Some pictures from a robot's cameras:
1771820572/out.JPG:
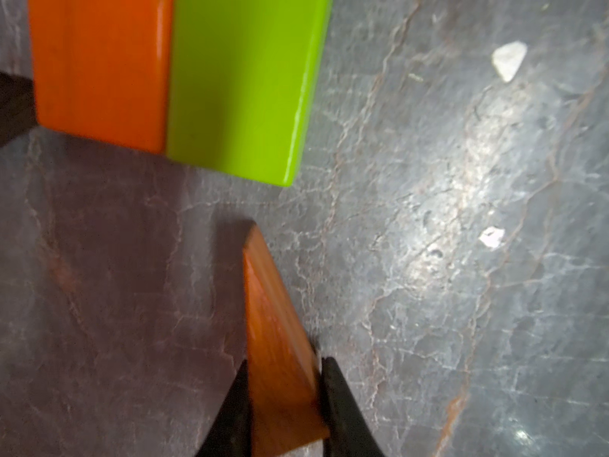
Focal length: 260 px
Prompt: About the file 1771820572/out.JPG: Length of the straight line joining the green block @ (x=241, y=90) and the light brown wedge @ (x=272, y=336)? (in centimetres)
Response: Approximately 5.6 centimeters

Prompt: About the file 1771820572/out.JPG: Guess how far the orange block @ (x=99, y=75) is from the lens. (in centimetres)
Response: Approximately 5.1 centimeters

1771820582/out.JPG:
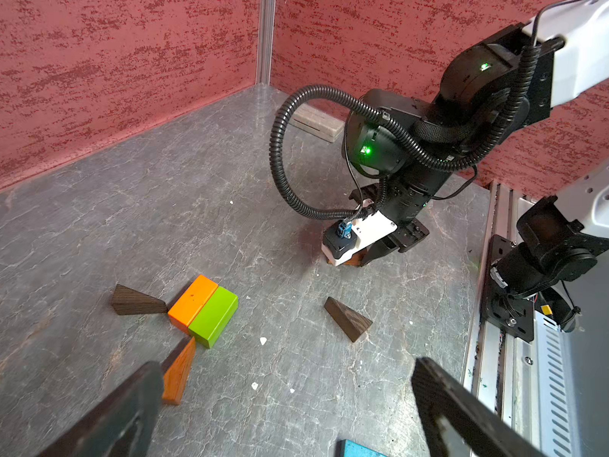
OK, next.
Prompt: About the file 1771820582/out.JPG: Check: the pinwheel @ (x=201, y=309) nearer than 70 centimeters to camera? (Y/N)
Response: Y

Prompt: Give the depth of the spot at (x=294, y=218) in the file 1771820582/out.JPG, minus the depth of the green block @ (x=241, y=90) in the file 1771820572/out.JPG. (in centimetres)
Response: 42.2 centimeters

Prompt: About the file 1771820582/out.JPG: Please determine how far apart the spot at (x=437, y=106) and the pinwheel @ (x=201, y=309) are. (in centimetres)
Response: Approximately 34.6 centimeters

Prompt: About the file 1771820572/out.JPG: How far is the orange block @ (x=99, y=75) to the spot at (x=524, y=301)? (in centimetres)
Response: Approximately 13.8 centimeters

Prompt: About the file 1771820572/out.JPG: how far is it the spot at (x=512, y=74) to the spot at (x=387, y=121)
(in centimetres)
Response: Approximately 3.5 centimeters

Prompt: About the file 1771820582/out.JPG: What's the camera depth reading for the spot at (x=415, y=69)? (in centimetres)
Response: Approximately 63.9 centimeters

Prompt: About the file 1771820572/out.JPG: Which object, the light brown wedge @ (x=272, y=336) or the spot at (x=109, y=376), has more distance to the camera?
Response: The spot at (x=109, y=376)

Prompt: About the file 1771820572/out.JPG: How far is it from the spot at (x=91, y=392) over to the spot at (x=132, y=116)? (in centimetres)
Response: Approximately 13.3 centimeters

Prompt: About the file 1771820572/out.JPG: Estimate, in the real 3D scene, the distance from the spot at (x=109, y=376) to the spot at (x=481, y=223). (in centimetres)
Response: Approximately 16.4 centimeters

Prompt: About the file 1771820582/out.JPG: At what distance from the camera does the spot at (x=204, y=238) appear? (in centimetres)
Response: Approximately 40.6 centimeters

